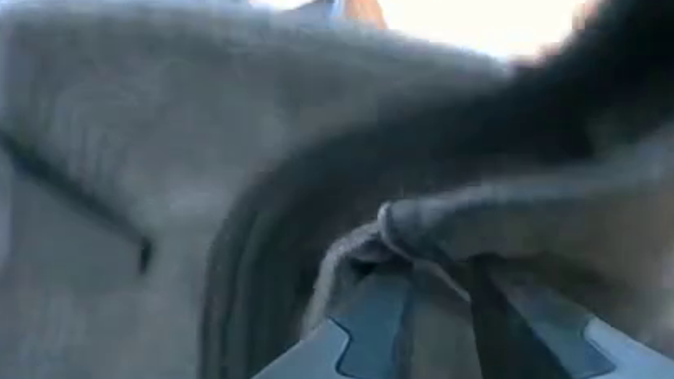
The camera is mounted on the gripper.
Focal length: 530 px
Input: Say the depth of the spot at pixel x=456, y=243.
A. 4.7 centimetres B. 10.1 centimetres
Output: B.
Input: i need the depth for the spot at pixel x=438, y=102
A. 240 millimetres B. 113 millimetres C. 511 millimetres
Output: B.
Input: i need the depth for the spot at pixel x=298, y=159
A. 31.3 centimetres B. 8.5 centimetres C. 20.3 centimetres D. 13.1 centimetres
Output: D.
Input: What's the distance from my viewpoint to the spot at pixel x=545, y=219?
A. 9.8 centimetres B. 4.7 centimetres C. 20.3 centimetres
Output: A.
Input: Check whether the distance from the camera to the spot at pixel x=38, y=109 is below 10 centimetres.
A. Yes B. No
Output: B.
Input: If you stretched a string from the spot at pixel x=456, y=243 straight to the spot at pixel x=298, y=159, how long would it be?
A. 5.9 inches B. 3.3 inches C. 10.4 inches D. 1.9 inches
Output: D.
